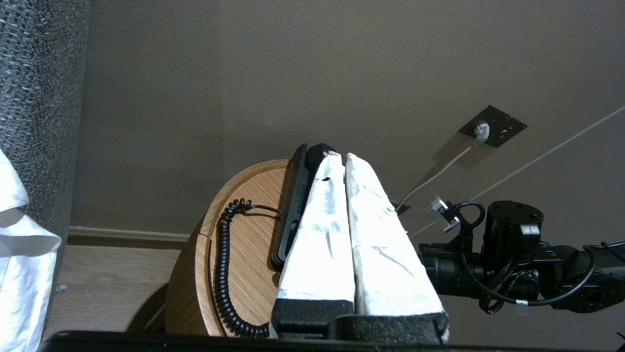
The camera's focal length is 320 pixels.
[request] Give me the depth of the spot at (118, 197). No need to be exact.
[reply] Close to 67 cm.
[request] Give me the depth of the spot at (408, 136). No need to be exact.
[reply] Close to 73 cm.
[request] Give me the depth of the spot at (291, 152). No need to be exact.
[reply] Close to 67 cm.
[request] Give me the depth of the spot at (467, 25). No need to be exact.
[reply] Close to 51 cm.
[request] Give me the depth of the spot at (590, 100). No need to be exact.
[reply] Close to 76 cm.
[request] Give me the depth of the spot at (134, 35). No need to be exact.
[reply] Close to 40 cm.
